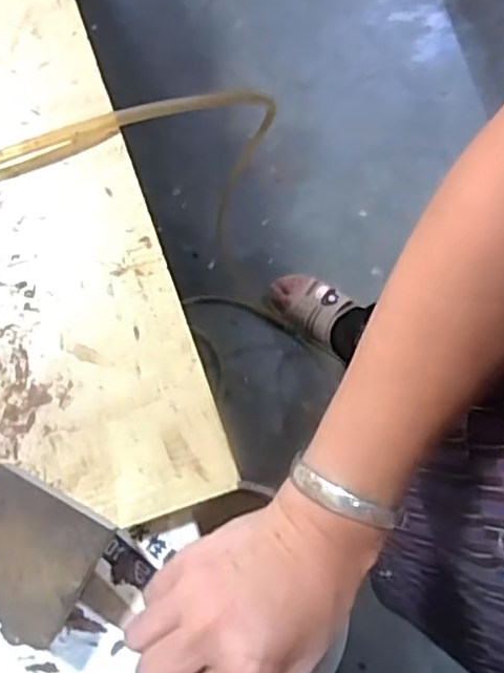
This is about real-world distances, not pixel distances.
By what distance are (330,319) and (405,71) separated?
0.62 meters

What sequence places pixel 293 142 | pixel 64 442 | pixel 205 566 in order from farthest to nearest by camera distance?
1. pixel 293 142
2. pixel 64 442
3. pixel 205 566

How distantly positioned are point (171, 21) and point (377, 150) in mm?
540

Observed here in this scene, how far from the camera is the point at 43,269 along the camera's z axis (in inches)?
15.30

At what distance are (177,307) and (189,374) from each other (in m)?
0.04

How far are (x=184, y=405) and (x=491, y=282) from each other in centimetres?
17.9

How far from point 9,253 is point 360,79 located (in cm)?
126.4

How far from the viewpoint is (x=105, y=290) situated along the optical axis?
1.275ft

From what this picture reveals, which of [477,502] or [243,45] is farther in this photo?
[243,45]

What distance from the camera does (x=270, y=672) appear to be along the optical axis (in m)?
0.30

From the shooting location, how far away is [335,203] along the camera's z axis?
139.6 cm

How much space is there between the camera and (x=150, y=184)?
132.4 cm

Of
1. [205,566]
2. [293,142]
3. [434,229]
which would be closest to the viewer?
[434,229]

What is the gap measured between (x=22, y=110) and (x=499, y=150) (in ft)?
0.94

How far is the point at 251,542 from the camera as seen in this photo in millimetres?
334

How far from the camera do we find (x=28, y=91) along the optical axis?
410 millimetres

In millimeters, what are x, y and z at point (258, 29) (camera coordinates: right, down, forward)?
(14, -693, 1491)

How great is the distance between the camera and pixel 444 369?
297mm

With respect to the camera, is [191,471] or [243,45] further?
[243,45]

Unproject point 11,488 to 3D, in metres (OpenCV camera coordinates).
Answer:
(-0.123, 0.078, 0.333)

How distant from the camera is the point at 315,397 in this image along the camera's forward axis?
4.341ft

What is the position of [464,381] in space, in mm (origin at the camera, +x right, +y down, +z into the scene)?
(90, 19, 298)

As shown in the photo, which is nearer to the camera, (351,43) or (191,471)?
(191,471)
